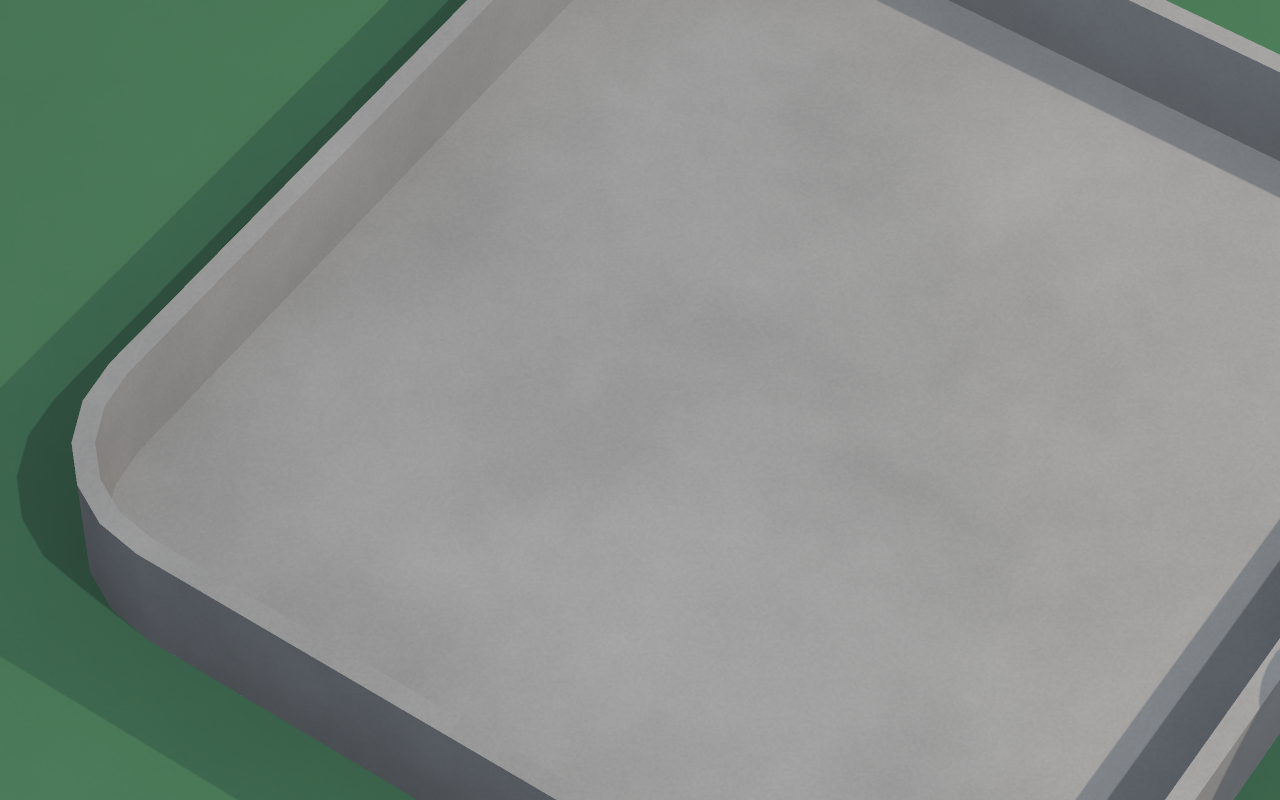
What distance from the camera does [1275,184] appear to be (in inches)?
36.02

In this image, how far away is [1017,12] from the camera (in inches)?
36.91

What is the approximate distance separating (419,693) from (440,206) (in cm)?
13.1

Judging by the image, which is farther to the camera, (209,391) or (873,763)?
(209,391)

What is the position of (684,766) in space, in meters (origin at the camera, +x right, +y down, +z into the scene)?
(0.009, 0.073, 0.815)

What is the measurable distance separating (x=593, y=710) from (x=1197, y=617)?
12.7 cm

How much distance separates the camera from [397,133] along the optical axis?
89.9 cm

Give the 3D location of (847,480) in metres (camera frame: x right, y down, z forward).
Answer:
(0.044, 0.017, 0.861)

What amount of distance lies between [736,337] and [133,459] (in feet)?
0.435

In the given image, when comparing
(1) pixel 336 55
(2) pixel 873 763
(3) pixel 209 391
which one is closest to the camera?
(2) pixel 873 763

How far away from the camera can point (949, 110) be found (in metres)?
0.927

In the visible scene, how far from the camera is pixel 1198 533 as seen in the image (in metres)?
0.854

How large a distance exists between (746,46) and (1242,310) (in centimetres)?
13.2

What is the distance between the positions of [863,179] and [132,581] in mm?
197

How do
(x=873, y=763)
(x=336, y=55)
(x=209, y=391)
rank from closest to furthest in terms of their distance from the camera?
(x=873, y=763) < (x=209, y=391) < (x=336, y=55)

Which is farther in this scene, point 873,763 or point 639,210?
point 639,210

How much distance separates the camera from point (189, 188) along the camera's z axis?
35.91 inches

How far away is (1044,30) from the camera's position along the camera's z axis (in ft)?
3.071

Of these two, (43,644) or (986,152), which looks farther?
(986,152)

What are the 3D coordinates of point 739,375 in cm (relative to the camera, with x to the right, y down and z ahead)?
(2.1, -0.5, 87.8)

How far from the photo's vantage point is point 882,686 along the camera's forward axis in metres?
0.828

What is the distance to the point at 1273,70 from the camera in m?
0.901

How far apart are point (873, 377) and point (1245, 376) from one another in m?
0.080
